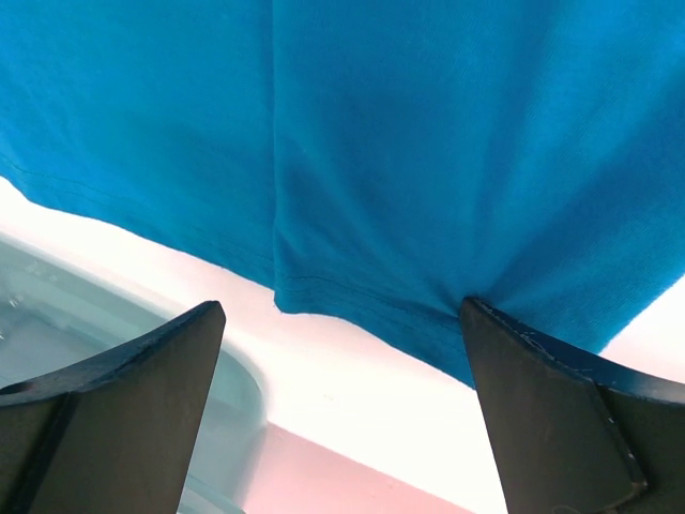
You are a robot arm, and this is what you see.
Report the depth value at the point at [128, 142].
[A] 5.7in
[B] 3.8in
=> [A]
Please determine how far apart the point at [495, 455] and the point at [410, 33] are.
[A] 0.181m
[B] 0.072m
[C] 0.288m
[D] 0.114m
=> [D]
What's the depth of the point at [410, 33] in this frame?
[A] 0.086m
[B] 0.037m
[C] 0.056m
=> [A]
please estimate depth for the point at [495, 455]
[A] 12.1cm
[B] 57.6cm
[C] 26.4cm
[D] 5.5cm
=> [A]
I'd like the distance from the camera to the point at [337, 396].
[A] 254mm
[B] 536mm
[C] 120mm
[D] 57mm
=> [A]
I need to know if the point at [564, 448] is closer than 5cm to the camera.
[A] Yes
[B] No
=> [B]
